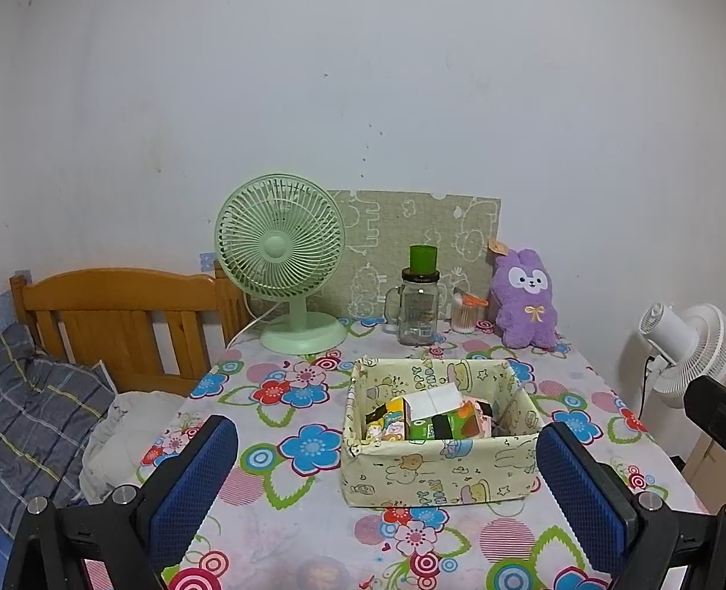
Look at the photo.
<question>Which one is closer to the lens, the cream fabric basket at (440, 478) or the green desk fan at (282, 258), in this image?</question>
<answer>cream fabric basket</answer>
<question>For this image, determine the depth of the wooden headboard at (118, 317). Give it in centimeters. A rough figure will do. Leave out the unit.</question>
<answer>82</answer>
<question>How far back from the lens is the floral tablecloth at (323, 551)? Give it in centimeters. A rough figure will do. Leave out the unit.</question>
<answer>27</answer>
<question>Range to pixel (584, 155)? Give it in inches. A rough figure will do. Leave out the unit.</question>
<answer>27</answer>
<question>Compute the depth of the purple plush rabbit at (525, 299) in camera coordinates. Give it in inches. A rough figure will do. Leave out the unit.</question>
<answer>26</answer>
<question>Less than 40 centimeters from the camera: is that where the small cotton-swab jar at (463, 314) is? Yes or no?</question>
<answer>no</answer>
